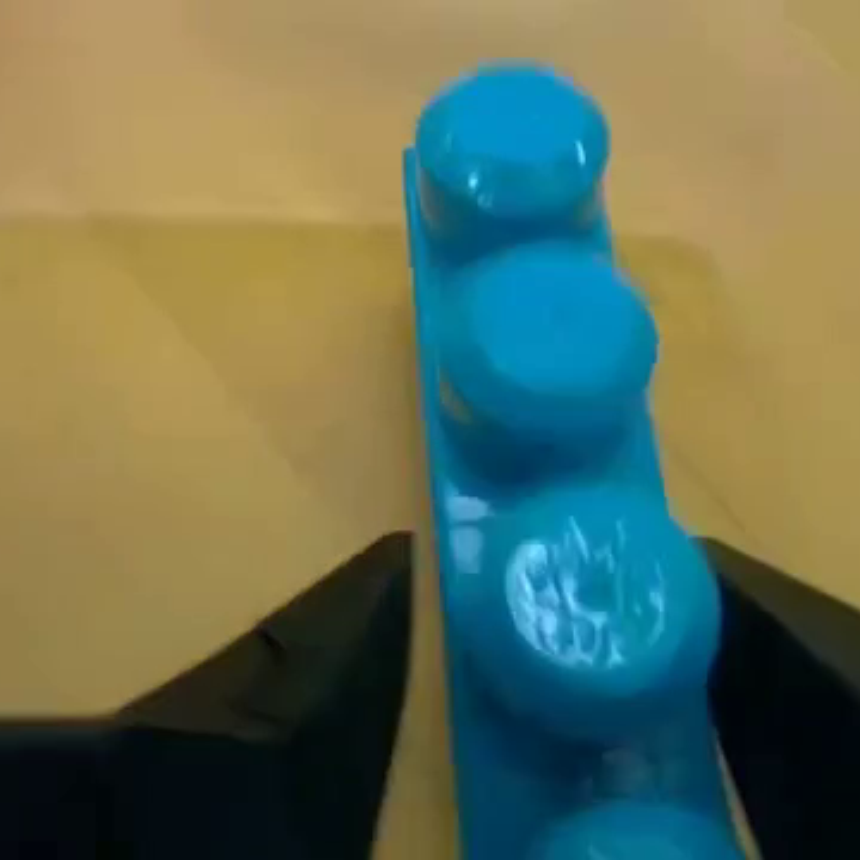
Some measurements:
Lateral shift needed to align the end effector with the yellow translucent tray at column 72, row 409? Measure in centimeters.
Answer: 8.9 cm left
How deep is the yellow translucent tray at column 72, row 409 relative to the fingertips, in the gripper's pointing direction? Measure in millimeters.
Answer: 46 mm
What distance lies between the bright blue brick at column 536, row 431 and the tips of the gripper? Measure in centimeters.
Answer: 3.1 cm
